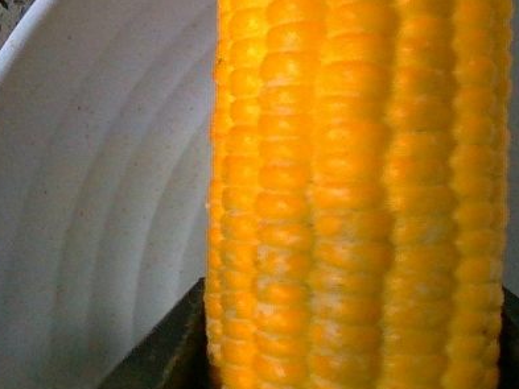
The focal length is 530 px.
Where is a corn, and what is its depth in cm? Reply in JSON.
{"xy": [359, 215], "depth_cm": 6.9}
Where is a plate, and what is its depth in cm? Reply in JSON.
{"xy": [60, 239], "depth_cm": 10.0}
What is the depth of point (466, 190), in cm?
7.2
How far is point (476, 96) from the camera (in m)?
0.073
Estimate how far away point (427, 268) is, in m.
0.070
